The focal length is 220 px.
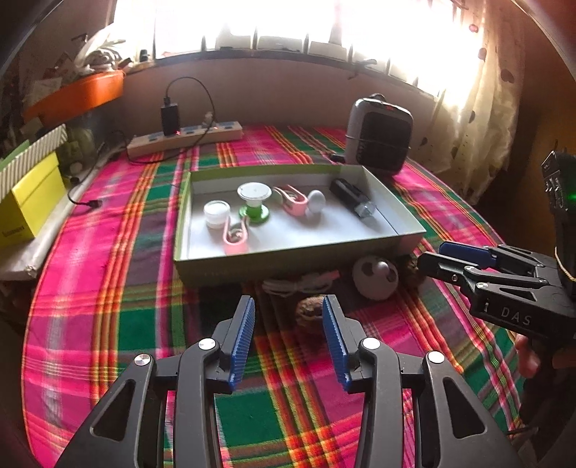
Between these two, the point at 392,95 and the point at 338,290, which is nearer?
the point at 338,290

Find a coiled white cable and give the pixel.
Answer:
[298, 284]

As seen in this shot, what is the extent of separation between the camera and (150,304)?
0.153 meters

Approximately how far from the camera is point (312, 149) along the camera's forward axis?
0.424 m

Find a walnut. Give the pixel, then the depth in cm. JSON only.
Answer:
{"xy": [311, 311], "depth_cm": 14.5}

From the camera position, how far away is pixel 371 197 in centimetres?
28.9

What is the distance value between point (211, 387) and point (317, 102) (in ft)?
2.187

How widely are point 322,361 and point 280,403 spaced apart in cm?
4.2

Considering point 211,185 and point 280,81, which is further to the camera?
point 280,81

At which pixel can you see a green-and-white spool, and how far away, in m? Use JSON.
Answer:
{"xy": [254, 203], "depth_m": 0.221}

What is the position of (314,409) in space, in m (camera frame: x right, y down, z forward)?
(0.017, 0.107, 0.114)

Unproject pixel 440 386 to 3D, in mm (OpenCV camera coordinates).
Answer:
(49, 46, 48)

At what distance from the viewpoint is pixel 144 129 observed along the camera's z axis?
0.449 meters

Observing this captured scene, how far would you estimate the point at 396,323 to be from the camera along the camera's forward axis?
0.165 meters

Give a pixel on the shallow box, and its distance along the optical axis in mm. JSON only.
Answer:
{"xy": [252, 266], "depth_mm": 164}

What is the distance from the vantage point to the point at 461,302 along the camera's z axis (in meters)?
0.183

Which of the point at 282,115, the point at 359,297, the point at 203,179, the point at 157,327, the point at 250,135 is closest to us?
the point at 157,327

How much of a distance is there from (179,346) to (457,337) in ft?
0.795

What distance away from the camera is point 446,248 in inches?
6.72

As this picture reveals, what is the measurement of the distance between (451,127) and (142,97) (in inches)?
39.47

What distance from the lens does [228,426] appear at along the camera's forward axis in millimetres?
100

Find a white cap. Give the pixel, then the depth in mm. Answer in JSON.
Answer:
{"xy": [217, 214], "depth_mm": 212}
